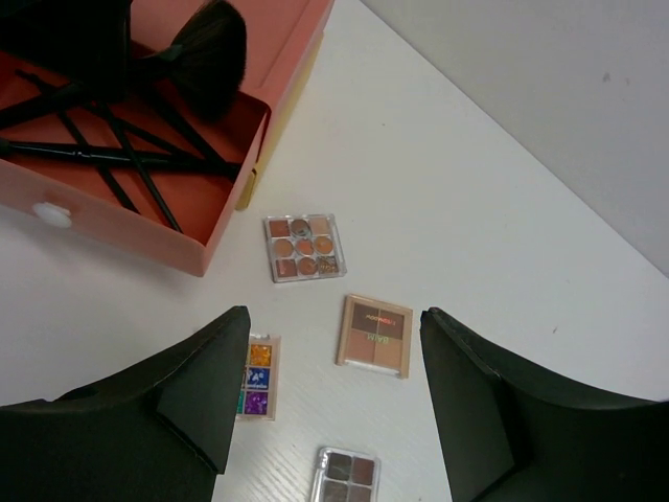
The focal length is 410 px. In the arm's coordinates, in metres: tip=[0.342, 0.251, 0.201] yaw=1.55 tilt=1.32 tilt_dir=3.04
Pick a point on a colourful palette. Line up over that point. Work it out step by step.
Colourful palette: pixel (258, 374)
Spot straight below the gripper: (256, 393)
Offset right in the picture: about 0.001 m
Offset up in the picture: about 0.015 m
Picture right, in the arm's axes = (cos(yaw), sin(yaw)) = (cos(1.55), sin(1.55)) = (0.021, 1.000)
Picture up, in the arm's axes = (-sin(yaw), cos(yaw)) = (-1.000, 0.021)
Move = offset right * picture right + offset up * picture up = 0.001 * (0.021, 1.000) + 0.015 * (-1.000, 0.021) = (-0.015, 0.001) m
New position = tip + move = (0.342, 0.251) + (-0.015, 0.001) = (0.327, 0.252) m
Distance to move = sqrt((-0.015)^2 + 0.001^2) = 0.015 m
Lined up to begin with (within 0.02 m)? 0.015 < 0.02, so yes
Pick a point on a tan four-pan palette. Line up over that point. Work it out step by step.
Tan four-pan palette: pixel (375, 333)
Spot straight below the gripper: (256, 393)
Offset right in the picture: about 0.107 m
Offset up in the picture: about 0.059 m
Picture right, in the arm's axes = (cos(yaw), sin(yaw)) = (cos(1.55), sin(1.55)) = (0.021, 1.000)
Picture up, in the arm's axes = (-sin(yaw), cos(yaw)) = (-1.000, 0.021)
Move = offset right * picture right + offset up * picture up = 0.107 * (0.021, 1.000) + 0.059 * (-1.000, 0.021) = (-0.057, 0.108) m
New position = tip + move = (0.342, 0.251) + (-0.057, 0.108) = (0.285, 0.359) m
Distance to move = sqrt((-0.057)^2 + 0.108^2) = 0.122 m
Lined up to begin with (within 0.02 m)? 0.122 >= 0.02, so no
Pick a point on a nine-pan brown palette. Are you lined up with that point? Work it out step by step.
Nine-pan brown palette: pixel (304, 248)
Spot straight below the gripper: (256, 393)
Offset right in the picture: about 0.035 m
Offset up in the picture: about 0.137 m
Picture right, in the arm's axes = (cos(yaw), sin(yaw)) = (cos(1.55), sin(1.55)) = (0.021, 1.000)
Picture up, in the arm's axes = (-sin(yaw), cos(yaw)) = (-1.000, 0.021)
Move = offset right * picture right + offset up * picture up = 0.035 * (0.021, 1.000) + 0.137 * (-1.000, 0.021) = (-0.136, 0.038) m
New position = tip + move = (0.342, 0.251) + (-0.136, 0.038) = (0.206, 0.289) m
Distance to move = sqrt((-0.136)^2 + 0.038^2) = 0.141 m
Lined up (within 0.02 m)? 0.141 >= 0.02, so no
